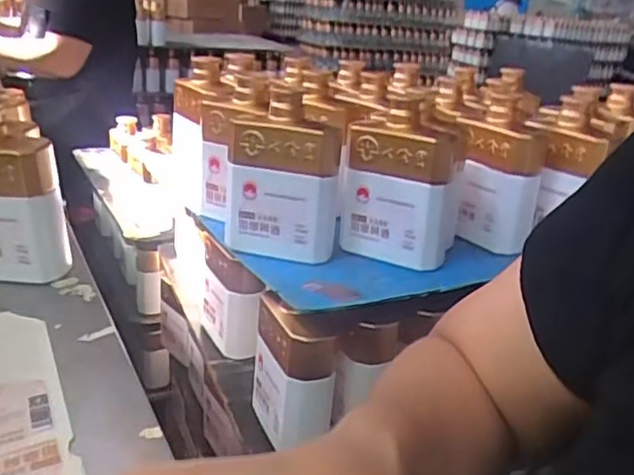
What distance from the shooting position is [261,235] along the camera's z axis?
634 mm

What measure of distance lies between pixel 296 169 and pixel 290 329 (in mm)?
151

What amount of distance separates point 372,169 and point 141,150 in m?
0.639

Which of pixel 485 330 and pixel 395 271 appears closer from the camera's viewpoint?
pixel 485 330

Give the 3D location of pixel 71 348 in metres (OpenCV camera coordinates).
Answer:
(-0.206, 0.093, 0.525)

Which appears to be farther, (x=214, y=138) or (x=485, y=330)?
(x=214, y=138)

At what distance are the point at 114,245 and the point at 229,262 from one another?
2.759 feet

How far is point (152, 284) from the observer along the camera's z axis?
4.178 feet

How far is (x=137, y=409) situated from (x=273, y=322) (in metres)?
0.185

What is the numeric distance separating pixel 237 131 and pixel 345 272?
0.567 feet

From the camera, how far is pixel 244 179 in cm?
61.3

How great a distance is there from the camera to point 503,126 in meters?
0.658

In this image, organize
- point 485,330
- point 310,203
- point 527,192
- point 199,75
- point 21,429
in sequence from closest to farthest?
point 485,330 → point 21,429 → point 310,203 → point 527,192 → point 199,75

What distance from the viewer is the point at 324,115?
0.729 m

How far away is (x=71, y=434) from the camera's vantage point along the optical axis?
0.429 meters

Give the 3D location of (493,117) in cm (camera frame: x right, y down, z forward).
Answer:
(18.9, -12.9, 67.1)

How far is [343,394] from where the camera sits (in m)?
0.625

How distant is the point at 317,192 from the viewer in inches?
23.54

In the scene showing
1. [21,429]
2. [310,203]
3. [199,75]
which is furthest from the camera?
[199,75]

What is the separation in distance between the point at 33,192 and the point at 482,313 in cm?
43.2

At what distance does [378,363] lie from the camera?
620 mm

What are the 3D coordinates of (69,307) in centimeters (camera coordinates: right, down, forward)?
(-22.9, 6.5, 57.9)

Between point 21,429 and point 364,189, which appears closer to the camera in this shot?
point 21,429
